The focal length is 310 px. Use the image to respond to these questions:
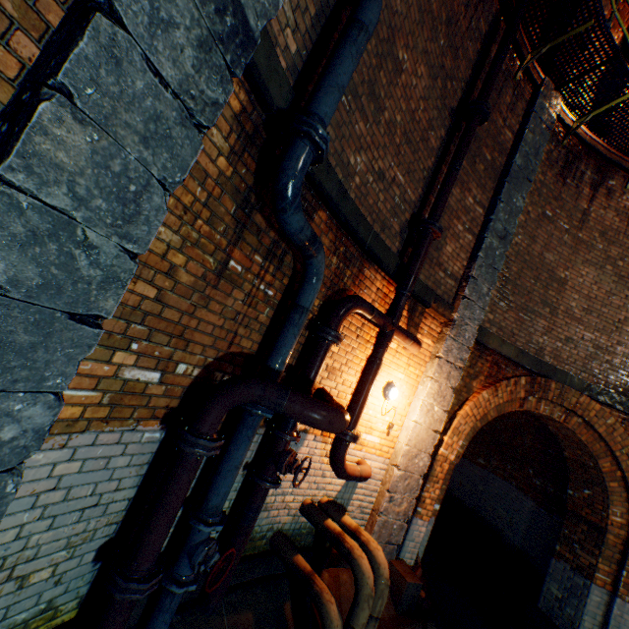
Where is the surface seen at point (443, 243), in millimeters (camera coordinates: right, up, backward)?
(2172, 1197, -5285)

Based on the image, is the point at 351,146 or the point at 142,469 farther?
the point at 351,146

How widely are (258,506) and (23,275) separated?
9.76 ft

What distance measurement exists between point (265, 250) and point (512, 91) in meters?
6.20

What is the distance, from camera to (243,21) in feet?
5.73

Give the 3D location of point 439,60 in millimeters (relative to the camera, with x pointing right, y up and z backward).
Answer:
(1749, 3547, -4391)

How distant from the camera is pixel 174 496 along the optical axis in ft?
7.35

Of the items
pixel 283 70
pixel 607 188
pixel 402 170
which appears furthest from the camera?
pixel 607 188

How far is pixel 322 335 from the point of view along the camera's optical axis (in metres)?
3.39

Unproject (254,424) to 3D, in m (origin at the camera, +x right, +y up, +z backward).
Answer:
(-0.54, -0.99, -2.83)

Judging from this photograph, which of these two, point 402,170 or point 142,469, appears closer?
point 142,469

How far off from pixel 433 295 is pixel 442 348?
91 cm

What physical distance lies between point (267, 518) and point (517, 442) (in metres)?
8.60

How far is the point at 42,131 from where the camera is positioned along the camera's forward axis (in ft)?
3.78

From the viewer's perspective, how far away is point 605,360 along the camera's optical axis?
643cm

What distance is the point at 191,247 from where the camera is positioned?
2195 millimetres

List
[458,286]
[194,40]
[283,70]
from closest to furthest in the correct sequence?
[194,40] < [283,70] < [458,286]

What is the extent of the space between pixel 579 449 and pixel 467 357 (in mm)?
3540

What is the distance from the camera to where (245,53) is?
183cm

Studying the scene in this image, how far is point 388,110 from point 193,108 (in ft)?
9.77

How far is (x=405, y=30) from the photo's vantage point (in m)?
3.65

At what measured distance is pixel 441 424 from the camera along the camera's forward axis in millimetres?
5379
